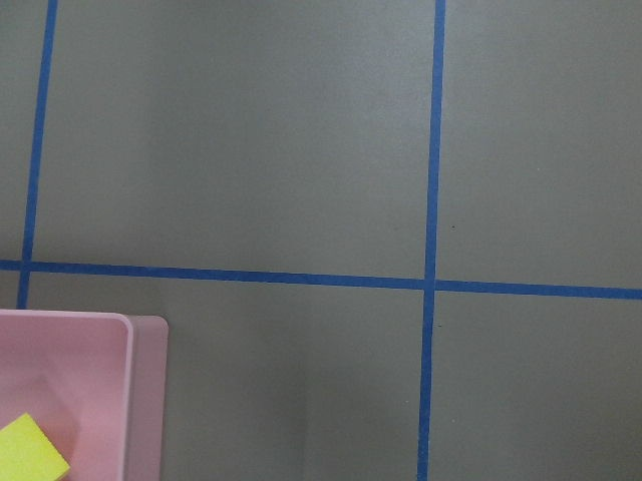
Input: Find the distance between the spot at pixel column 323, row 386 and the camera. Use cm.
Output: 43.5 cm or so.
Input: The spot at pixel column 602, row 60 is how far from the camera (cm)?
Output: Looks like 45.6 cm.
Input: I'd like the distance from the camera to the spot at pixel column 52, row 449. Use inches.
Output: It's 15.3 in away.
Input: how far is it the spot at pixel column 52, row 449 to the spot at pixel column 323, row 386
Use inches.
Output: Around 9.3 in.
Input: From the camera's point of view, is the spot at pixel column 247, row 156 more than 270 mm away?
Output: yes
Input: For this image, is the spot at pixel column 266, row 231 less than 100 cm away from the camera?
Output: yes
